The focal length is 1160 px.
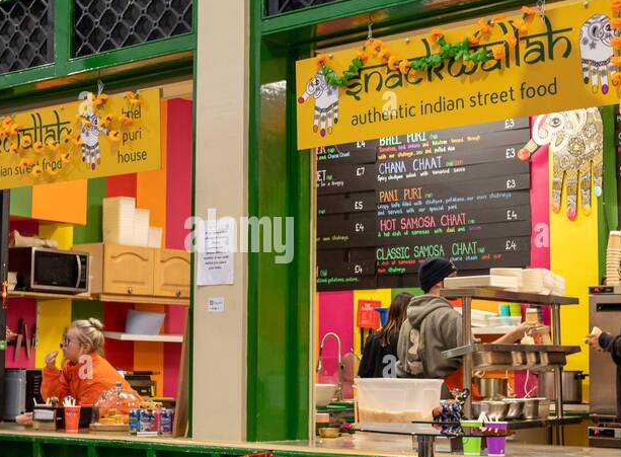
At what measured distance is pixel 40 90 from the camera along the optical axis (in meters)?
6.61

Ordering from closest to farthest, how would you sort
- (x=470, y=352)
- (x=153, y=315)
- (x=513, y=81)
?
(x=513, y=81) → (x=470, y=352) → (x=153, y=315)

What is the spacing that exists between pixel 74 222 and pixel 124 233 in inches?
21.3

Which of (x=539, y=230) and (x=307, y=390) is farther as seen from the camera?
(x=539, y=230)

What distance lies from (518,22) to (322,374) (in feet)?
15.8

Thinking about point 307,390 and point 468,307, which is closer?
point 307,390

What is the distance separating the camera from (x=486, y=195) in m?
8.19

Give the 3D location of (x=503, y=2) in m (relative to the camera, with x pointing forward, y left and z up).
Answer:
(5.14, -0.83, 0.97)

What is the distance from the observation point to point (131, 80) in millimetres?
6337

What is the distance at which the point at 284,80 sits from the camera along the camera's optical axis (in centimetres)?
573

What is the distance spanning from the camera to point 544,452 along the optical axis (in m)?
4.85

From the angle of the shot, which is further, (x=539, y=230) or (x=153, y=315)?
(x=153, y=315)

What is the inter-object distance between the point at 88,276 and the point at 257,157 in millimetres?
3817

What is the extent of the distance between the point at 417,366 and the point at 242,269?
59.5 inches

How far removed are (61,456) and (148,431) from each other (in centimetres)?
56

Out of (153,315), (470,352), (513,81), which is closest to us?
(513,81)

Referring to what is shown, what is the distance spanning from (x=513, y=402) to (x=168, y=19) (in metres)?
2.71

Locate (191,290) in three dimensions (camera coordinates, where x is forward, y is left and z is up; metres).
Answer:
(5.64, 0.58, -0.30)

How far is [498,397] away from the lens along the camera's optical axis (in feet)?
22.1

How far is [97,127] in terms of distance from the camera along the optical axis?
6.24 metres

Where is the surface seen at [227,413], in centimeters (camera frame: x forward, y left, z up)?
(543, 39, -87)

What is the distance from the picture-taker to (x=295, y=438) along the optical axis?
5508 mm

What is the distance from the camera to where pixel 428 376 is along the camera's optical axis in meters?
6.47
